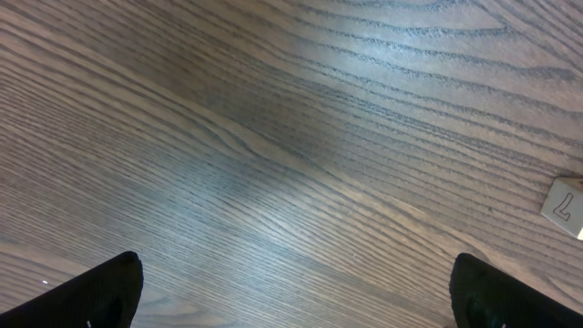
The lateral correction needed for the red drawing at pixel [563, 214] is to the right.
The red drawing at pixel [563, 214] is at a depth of 191 mm.
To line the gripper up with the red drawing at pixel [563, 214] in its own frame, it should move 177 mm to the right and 41 mm down.
